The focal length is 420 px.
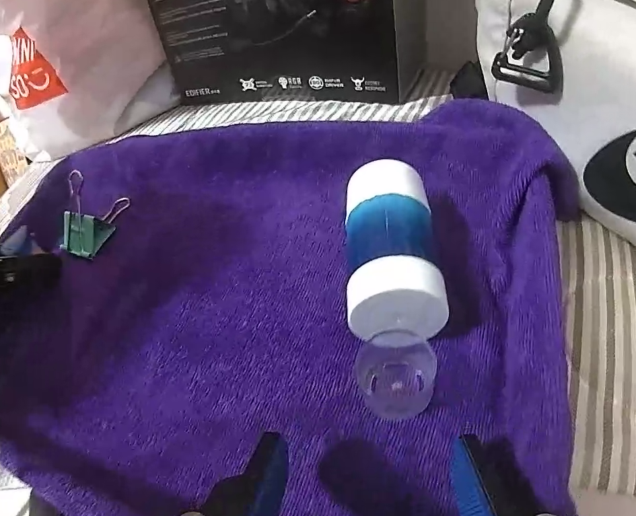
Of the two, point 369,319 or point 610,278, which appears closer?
point 369,319

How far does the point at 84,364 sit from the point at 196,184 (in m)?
0.126

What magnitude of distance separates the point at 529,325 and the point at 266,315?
0.350 feet

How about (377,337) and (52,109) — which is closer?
(377,337)

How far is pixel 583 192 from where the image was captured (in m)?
0.173

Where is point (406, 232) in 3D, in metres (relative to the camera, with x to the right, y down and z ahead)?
(0.032, -0.010, 0.149)

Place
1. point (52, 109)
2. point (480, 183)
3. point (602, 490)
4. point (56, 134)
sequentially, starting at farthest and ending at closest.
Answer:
point (56, 134) > point (52, 109) > point (480, 183) > point (602, 490)

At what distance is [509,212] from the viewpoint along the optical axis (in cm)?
16.8

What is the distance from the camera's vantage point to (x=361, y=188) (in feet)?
0.566

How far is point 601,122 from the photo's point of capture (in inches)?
5.76

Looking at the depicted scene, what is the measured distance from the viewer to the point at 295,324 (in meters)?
0.170

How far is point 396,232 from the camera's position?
0.489 ft

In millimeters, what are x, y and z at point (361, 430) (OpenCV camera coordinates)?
(14, 59, 134)

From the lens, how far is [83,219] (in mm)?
235

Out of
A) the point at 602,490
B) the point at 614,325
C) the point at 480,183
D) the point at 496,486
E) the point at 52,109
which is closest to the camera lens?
the point at 496,486

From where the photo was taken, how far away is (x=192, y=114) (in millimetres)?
363

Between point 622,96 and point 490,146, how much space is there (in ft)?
0.226

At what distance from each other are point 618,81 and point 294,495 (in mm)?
208

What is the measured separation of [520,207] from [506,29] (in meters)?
0.095

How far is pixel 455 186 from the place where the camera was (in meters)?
0.193

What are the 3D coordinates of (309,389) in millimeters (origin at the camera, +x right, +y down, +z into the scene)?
(-3, 49, 149)

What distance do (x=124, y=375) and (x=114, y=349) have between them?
0.019 metres

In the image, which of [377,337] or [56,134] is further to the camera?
[56,134]
